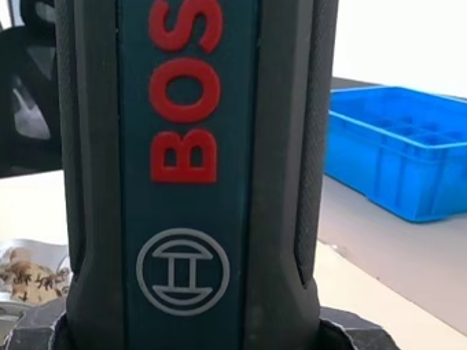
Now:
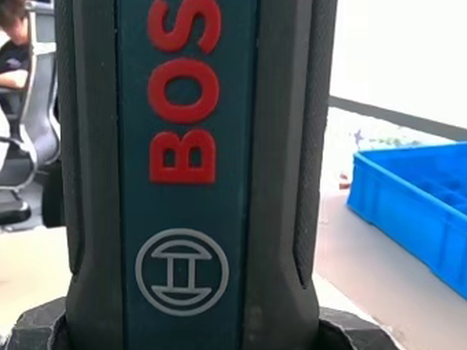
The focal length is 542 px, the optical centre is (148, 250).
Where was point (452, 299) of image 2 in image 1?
[391, 221]
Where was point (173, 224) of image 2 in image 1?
moved
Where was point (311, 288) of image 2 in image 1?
on the gripper
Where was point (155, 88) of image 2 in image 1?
moved
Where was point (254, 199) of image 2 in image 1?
on the gripper
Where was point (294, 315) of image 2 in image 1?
on the gripper
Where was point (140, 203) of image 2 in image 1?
moved
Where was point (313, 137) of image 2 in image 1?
on the gripper
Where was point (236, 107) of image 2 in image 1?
on the gripper
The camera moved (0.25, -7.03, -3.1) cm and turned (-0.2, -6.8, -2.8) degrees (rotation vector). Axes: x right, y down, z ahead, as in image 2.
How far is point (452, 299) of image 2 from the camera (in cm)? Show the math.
Same point in image 1: (391, 221)
Lens distortion: small
Without the rotation = (391, 221) rotated by (0.2, 6.8, 2.8) degrees = (474, 231)
Disparity in y = 231 - 299 = -68 px
Pixels from centre = 231 - 250 = -19 px
Depth = (focal length * move down - pixels from centre * move ahead) / disparity = (542 * (-7.03) - (-19) * (-3.1)) / (-68) = (-3810.26 - 58.9) / (-68) = -3869.16 / (-68) = 56.9 cm
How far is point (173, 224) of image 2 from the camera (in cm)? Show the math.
Same point in image 1: it moved, so can't triangulate
Depth by eye ~ 6.5 cm
